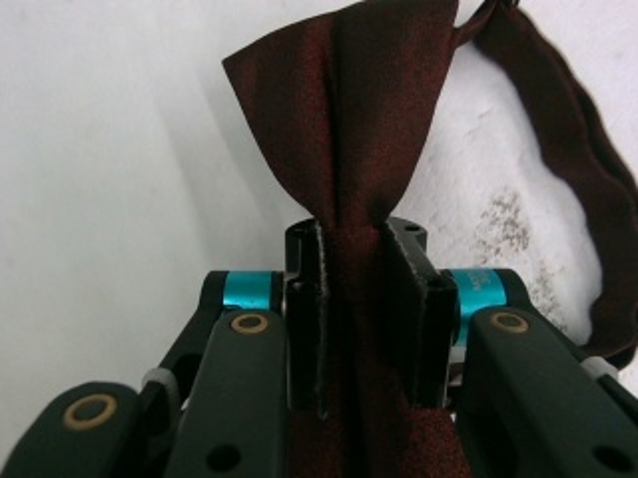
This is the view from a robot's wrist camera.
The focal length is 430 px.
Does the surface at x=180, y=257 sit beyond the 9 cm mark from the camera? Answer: yes
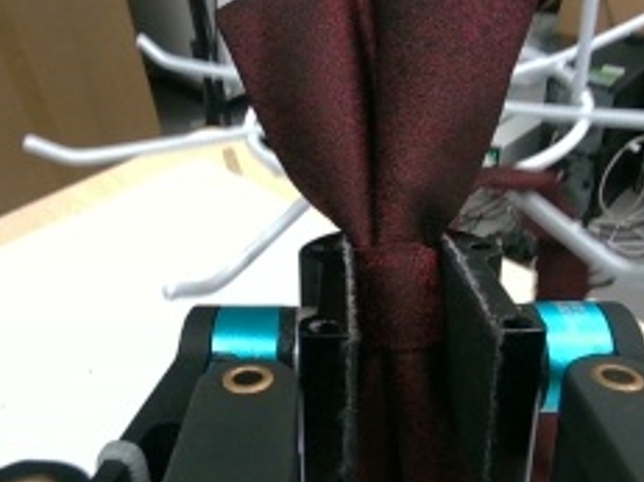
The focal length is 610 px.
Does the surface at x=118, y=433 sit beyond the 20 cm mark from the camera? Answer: yes
